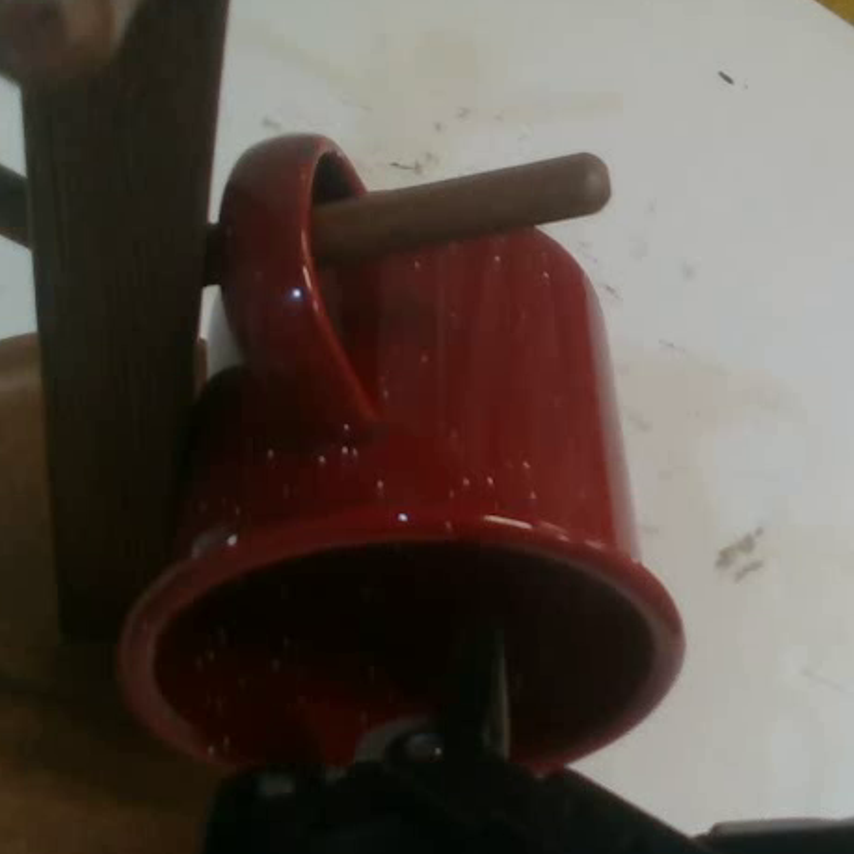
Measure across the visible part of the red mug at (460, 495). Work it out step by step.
Actual size ≈ 8.1 cm
Edges: (192, 433), (634, 536)
Size in pixels = sqrt((634 - 192)^2 + (536 - 433)^2) = 454 px
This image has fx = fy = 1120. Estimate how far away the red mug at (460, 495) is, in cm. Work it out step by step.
Depth = focal length * actual size / size in pixels = 1120 * 8.1 / 454 = 20.0 cm
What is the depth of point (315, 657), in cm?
24.7
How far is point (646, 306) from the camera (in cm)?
40.9
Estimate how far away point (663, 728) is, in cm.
32.2
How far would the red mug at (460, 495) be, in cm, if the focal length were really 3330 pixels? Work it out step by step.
Depth = focal length * actual size / size in pixels = 3330 * 8.1 / 454 = 59.4 cm
